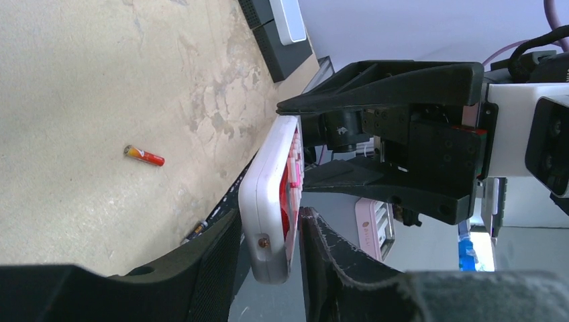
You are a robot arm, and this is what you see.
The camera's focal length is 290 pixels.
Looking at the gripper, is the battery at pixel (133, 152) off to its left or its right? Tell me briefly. My answer: left.
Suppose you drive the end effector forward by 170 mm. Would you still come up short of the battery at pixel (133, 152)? Nope.
